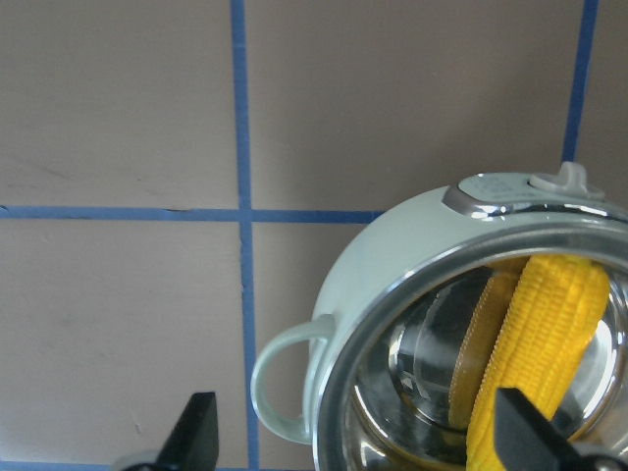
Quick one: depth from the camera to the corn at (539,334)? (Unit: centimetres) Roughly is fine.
26 cm.

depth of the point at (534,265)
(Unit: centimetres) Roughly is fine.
27 cm.

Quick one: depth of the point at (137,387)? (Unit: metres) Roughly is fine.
0.39 m.

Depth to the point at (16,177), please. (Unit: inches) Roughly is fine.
13 in.

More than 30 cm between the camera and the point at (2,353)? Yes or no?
Yes.

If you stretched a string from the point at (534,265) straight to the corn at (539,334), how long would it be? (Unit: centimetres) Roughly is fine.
4 cm.

